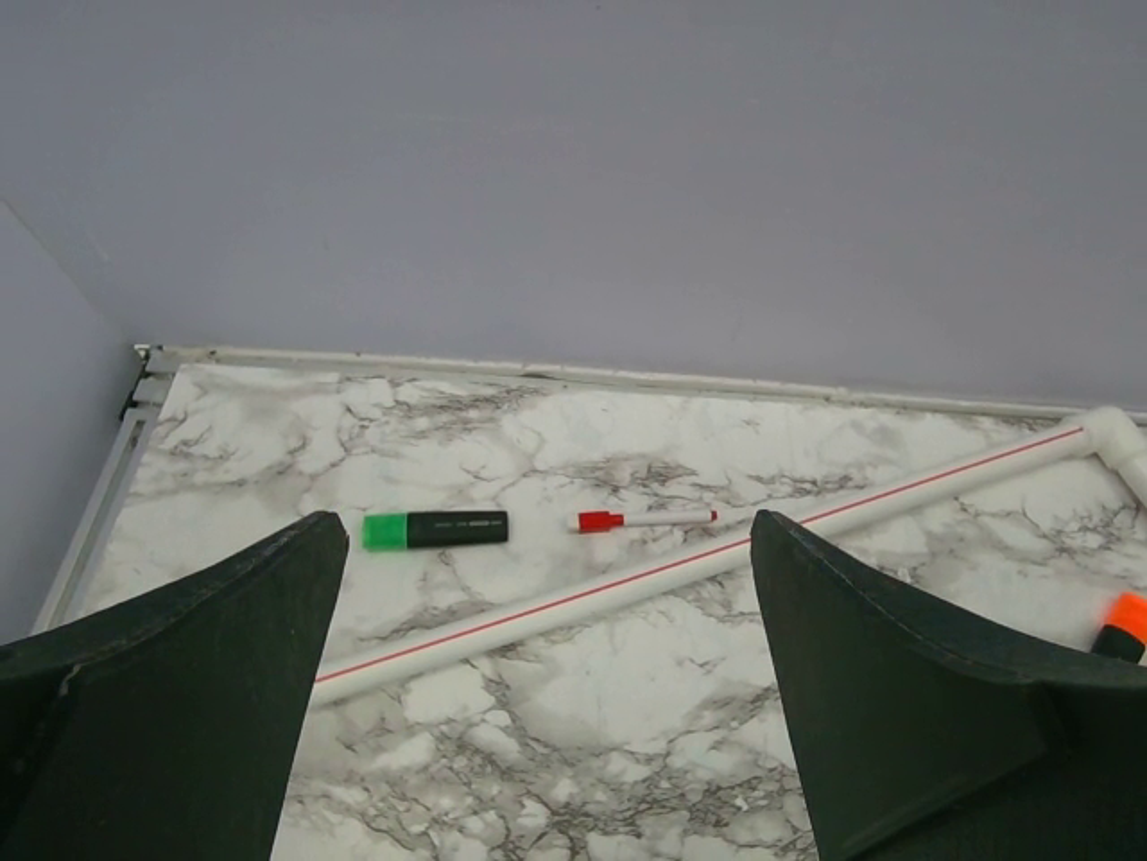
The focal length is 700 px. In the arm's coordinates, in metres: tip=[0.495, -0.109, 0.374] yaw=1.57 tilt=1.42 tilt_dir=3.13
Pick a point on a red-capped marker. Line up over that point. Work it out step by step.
Red-capped marker: at (592, 521)
Where the gripper would land: (544, 752)
Error right in the picture: about 0.033 m
Error up in the picture: about 0.156 m
Picture right, in the arm's axes = (cos(yaw), sin(yaw)) = (cos(1.57), sin(1.57)) = (0.001, 1.000)
Picture up, in the arm's axes = (-sin(yaw), cos(yaw)) = (-1.000, 0.001)
Move = error right * picture right + error up * picture up = 0.033 * (0.001, 1.000) + 0.156 * (-1.000, 0.001) = (-0.156, 0.033) m
Target = tip + move = (0.495, -0.109) + (-0.156, 0.033) = (0.339, -0.076) m
Length of the move = sqrt((-0.156)^2 + 0.033^2) = 0.159 m
Lined up to begin with (within 0.02 m)? 0.159 >= 0.02, so no
